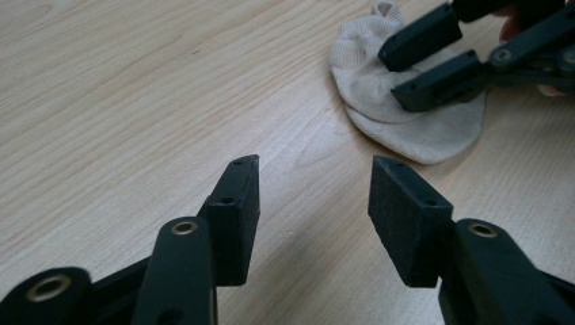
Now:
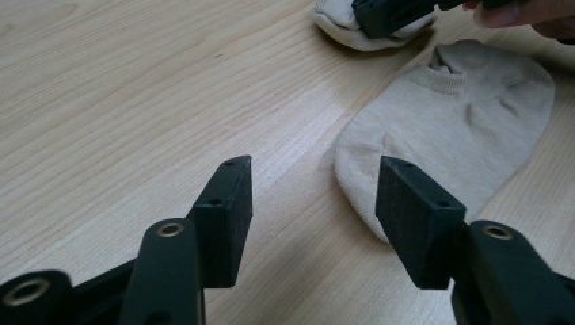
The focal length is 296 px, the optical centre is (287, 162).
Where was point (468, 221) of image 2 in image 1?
[455, 219]
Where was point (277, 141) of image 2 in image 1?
[254, 138]
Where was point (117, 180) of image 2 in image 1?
[87, 184]
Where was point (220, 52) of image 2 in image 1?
[197, 48]
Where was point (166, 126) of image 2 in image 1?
[139, 127]
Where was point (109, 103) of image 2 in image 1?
[82, 105]
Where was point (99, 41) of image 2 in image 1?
[74, 41]
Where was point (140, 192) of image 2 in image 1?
[111, 196]
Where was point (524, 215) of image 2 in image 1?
[513, 209]
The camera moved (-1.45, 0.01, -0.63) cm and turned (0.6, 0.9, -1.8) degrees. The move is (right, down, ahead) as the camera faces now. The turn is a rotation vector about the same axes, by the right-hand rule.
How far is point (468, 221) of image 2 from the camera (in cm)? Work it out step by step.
Same point in image 1: (455, 219)
Lens distortion: small
Without the rotation = (455, 219) rotated by (-0.6, -0.9, 1.8) degrees = (447, 227)
Shift in x = 447 - 468 = -21 px
Pixels from centre = 447 - 287 = 160 px
Depth = (focal length * move right - pixels from centre * move ahead) / shift = (296 * (-1.45) - 160 * (-0.63)) / (-21) = (-429.2 - (-100.8)) / (-21) = -328.4 / (-21) = 15.6 cm
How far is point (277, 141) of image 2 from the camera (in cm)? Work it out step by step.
Same point in image 1: (254, 138)
Lens distortion: small
Without the rotation = (254, 138) rotated by (-0.6, -0.9, 1.8) degrees = (250, 140)
Shift in x = 250 - 277 = -27 px
Pixels from centre = 250 - 287 = -37 px
Depth = (focal length * move right - pixels from centre * move ahead) / shift = (296 * (-1.45) - (-37) * (-0.63)) / (-27) = (-429.2 - 23.31) / (-27) = -452.51 / (-27) = 16.8 cm
